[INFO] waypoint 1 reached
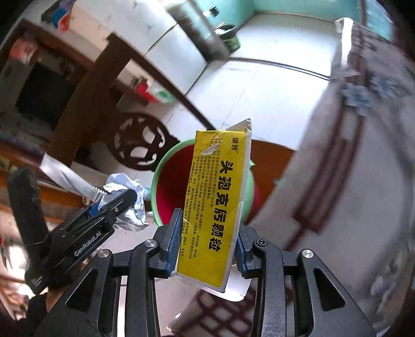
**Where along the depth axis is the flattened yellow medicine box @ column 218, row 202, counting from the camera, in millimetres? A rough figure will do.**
89

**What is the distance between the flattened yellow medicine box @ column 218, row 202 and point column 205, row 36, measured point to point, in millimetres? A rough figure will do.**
1702

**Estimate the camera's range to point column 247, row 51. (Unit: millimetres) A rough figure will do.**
1275

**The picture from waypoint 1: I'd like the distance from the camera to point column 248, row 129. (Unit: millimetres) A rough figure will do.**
86

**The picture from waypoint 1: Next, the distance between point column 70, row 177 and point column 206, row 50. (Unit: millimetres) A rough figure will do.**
1736

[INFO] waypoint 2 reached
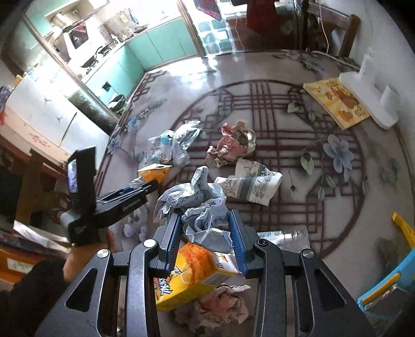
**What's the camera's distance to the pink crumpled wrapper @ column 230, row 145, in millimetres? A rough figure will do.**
224

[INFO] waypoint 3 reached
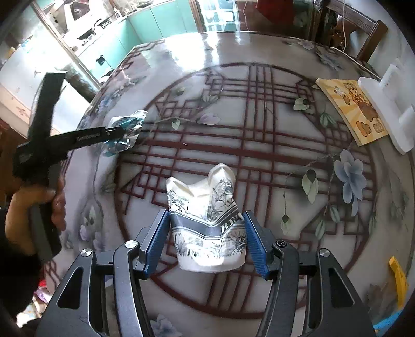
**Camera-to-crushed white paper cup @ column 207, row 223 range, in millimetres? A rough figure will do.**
106

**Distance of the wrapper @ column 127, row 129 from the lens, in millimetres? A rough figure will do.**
227

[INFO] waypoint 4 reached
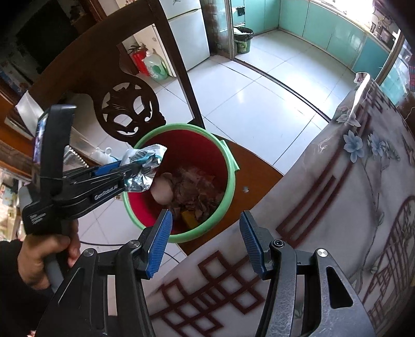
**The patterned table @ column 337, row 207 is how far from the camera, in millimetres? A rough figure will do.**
165

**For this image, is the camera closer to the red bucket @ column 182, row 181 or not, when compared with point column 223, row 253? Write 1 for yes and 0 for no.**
0

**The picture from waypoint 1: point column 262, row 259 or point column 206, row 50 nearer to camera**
point column 262, row 259

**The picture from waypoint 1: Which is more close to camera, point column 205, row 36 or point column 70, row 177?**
point column 70, row 177

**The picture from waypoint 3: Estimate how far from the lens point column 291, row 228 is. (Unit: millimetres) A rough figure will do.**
157

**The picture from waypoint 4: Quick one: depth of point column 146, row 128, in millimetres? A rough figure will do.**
425

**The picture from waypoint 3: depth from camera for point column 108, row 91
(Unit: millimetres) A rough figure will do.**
340

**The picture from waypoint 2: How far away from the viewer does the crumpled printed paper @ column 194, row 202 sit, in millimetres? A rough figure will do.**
115

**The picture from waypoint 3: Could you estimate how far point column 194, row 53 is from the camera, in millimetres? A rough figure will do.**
316

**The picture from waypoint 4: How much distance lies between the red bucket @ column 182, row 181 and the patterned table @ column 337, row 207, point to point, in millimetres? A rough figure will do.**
373

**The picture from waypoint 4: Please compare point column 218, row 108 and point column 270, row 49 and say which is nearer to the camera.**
point column 218, row 108

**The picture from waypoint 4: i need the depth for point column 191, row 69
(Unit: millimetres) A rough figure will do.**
1365

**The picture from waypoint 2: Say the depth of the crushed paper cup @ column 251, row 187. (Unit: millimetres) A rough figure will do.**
200

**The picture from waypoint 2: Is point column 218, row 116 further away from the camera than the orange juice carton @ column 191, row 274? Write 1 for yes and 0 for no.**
1

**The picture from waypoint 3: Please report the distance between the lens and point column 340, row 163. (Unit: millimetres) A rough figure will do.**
165

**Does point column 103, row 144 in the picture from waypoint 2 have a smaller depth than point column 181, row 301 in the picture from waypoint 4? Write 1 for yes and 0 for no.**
0

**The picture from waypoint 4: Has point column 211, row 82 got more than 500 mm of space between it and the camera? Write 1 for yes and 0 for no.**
1

